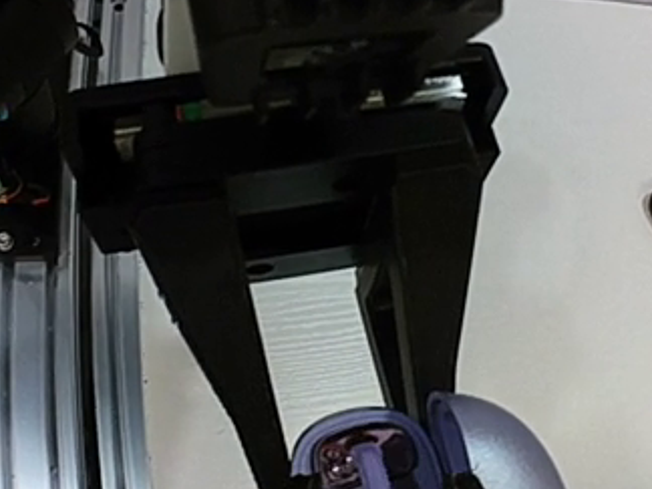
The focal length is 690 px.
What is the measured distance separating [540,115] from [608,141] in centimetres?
6.7

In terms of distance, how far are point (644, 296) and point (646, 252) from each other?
0.131 ft

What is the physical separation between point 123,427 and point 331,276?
167 millimetres

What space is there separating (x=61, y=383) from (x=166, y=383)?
65 millimetres

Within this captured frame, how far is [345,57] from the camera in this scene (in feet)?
0.287

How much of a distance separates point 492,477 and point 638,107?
1.845ft

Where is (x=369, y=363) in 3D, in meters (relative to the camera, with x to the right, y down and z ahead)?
(0.027, 0.077, 0.442)

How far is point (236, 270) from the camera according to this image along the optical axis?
0.134 metres

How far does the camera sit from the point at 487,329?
1.527 feet

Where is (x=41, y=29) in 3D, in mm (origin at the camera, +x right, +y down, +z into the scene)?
(-160, -115, 347)

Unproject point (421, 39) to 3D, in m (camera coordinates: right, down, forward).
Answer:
(0.012, -0.025, 0.082)

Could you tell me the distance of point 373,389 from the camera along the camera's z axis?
0.436 meters

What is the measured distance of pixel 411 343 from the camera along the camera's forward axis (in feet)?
0.448

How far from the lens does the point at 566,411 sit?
0.450 metres

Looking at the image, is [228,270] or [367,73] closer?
[367,73]

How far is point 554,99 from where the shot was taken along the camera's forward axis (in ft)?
1.839

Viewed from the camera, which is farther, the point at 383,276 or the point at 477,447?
the point at 383,276

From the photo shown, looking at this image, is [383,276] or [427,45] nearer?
[427,45]

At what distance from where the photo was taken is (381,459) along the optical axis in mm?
116

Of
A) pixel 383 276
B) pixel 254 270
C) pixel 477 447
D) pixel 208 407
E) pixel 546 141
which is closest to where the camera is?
pixel 477 447

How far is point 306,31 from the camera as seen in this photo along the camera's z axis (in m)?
0.071

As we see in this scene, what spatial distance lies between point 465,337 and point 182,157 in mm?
356

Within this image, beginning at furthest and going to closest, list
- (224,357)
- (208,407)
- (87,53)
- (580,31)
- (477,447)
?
(580,31) → (87,53) → (208,407) → (224,357) → (477,447)
